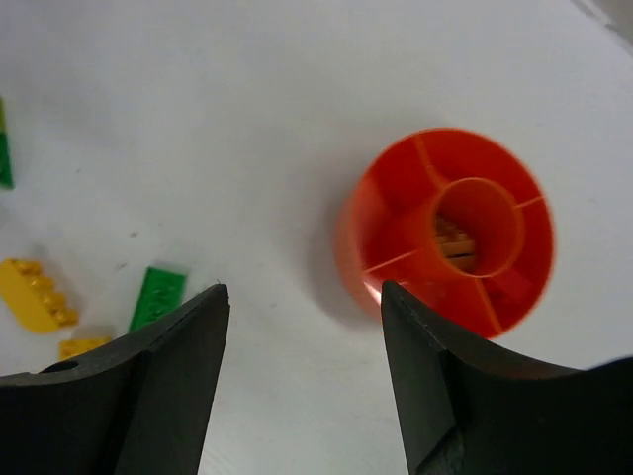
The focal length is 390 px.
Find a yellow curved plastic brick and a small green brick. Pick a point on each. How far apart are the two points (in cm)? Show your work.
Yellow curved plastic brick: pixel (27, 291), depth ≈ 27.5 cm
Small green brick: pixel (163, 286), depth ≈ 30.9 cm
Gap across the image ≈ 8.5 cm
Depth gap = 30.9 - 27.5 = 3.4 cm
Total distance = sqrt(gap across the image^2 + depth gap^2) = sqrt(8.5^2 + 3.4^2) = 9.2 cm
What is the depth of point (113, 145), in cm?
32.8
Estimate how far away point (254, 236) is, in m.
0.34
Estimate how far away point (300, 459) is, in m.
0.32
